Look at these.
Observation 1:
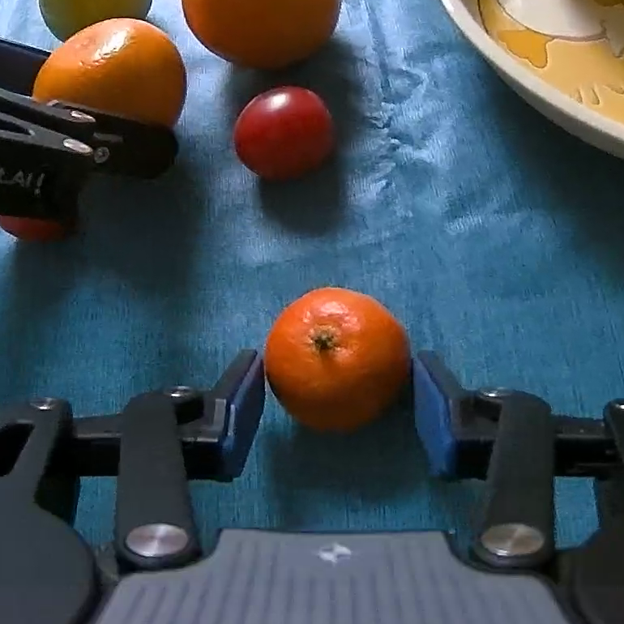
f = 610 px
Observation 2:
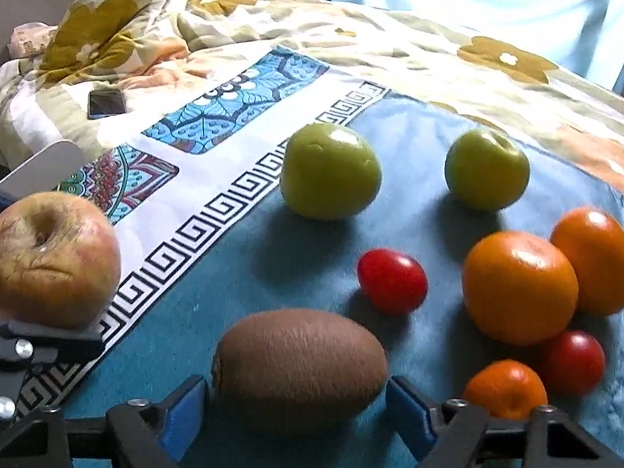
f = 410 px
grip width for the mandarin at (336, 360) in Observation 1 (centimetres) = 3
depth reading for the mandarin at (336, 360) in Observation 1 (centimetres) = 13
